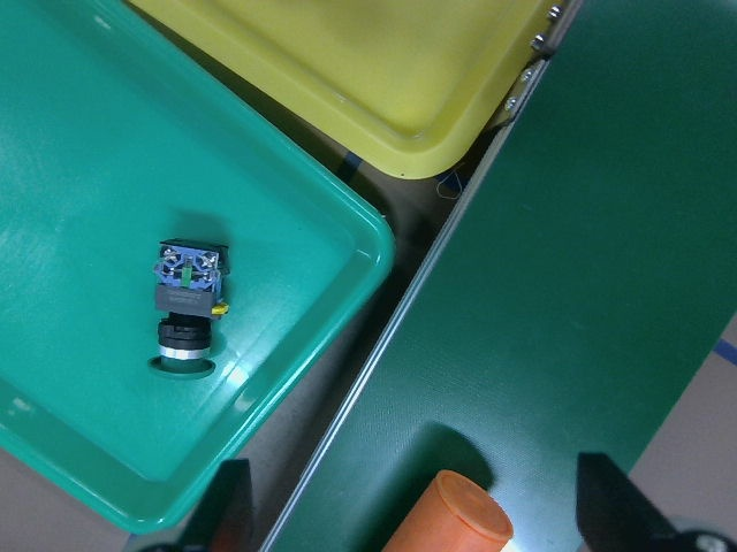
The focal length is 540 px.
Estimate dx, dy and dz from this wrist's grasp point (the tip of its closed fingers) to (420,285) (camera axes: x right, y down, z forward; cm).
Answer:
(1.3, -5.3, 10.6)

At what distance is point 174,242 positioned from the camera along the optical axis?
302mm

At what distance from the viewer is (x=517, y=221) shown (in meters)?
0.261

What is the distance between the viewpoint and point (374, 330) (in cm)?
34.0

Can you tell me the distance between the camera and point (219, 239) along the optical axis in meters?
0.325

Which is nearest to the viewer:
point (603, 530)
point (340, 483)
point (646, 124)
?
point (603, 530)

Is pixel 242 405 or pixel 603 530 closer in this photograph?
pixel 603 530

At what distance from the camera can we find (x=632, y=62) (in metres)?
0.251

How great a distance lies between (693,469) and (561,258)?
212 millimetres

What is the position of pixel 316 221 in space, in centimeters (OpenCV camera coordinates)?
(-3.3, -3.3, 32.4)

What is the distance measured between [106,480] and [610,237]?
0.329 meters

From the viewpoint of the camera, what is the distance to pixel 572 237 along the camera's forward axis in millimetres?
263

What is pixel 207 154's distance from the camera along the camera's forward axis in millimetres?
315

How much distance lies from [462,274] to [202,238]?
160 millimetres

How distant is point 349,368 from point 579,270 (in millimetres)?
154

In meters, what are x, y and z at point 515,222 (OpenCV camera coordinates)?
(0.070, -0.026, 0.261)

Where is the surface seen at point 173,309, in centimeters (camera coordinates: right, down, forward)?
(-11.1, 1.9, 30.1)

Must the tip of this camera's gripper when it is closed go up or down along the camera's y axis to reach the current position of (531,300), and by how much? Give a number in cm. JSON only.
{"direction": "up", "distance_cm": 4.5}

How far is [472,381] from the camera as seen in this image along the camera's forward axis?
274 mm

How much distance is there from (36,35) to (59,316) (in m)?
0.164

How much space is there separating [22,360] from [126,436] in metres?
0.079

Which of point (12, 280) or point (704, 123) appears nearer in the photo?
point (704, 123)

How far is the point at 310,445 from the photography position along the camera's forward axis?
351mm

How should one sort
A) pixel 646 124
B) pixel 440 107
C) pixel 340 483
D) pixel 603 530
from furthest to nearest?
pixel 440 107, pixel 340 483, pixel 646 124, pixel 603 530

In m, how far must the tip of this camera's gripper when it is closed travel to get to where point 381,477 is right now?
0.131

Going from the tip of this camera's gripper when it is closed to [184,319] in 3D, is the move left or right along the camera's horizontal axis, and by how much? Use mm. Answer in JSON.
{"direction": "left", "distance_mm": 118}
